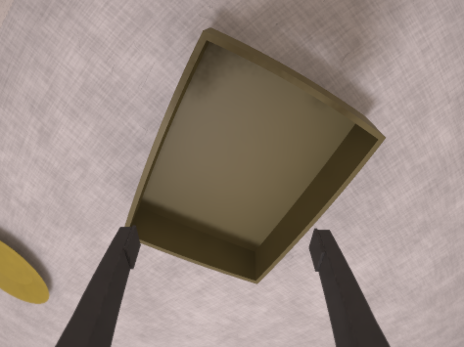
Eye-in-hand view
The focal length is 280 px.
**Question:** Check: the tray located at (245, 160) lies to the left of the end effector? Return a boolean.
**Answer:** False

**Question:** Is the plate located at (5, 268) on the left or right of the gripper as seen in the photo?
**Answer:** left

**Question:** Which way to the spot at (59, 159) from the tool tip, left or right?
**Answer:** left

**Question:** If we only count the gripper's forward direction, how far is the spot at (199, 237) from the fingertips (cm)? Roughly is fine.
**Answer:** 10

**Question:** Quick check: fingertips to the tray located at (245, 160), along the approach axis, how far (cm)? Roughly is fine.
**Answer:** 11

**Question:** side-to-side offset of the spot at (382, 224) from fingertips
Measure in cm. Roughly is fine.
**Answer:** 16 to the right

